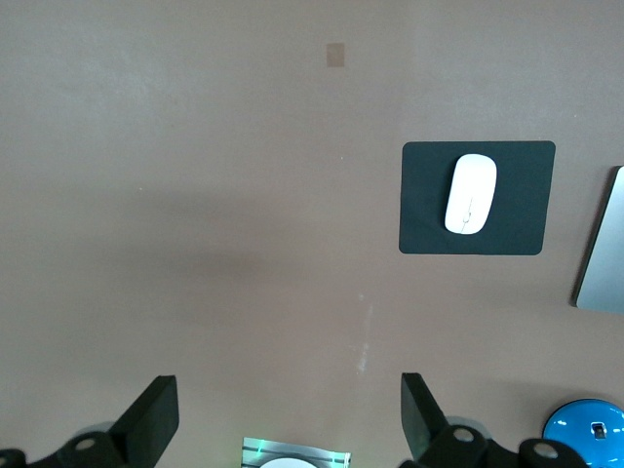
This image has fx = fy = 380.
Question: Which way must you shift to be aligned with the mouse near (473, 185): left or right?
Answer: Right for the mouse near (473, 185).

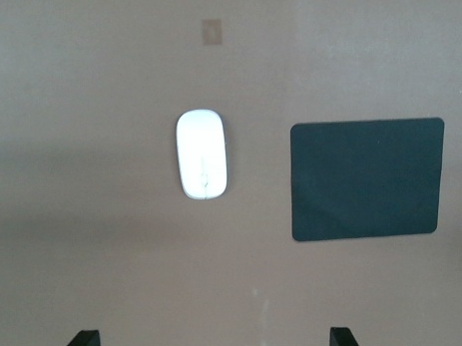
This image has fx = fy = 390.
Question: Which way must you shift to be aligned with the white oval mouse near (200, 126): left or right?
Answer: Left for the white oval mouse near (200, 126).

